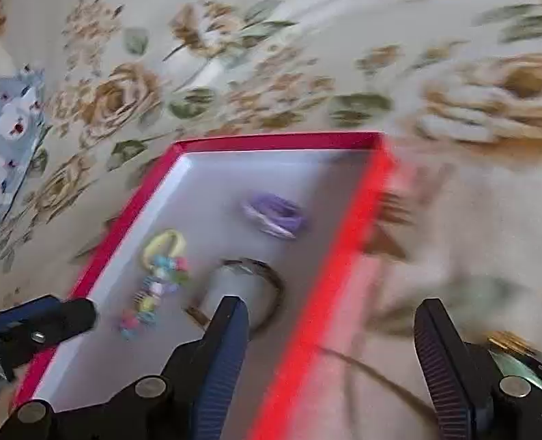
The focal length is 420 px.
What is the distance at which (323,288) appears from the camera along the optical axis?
0.213 meters

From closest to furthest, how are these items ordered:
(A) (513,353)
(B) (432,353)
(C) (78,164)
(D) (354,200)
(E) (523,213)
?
(B) (432,353)
(A) (513,353)
(E) (523,213)
(D) (354,200)
(C) (78,164)

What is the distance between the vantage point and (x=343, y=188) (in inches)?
10.83

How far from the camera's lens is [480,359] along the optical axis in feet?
0.268

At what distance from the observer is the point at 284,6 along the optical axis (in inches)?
18.44

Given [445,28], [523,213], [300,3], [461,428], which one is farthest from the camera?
[300,3]

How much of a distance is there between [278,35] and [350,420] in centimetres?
42.4

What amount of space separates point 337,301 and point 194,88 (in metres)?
0.371

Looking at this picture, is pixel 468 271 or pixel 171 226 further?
pixel 171 226

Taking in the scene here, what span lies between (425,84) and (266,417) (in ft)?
0.827

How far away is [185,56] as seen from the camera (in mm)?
528

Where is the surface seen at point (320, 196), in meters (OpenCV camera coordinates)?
(0.033, -0.016, 0.284)

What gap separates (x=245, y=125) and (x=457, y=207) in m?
0.246

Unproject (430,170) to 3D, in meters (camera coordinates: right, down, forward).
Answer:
(0.099, -0.030, 0.248)

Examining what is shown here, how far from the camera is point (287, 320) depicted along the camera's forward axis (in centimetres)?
23.7

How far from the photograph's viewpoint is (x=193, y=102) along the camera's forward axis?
0.501 m

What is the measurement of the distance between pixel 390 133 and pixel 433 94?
44 millimetres

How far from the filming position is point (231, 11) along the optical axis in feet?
1.590

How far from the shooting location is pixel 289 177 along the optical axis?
1.026ft

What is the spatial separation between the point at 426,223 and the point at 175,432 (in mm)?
194

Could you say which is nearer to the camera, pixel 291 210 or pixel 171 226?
pixel 291 210

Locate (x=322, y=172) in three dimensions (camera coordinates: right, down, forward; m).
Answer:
(0.036, -0.034, 0.296)

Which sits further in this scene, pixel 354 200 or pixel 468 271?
pixel 354 200
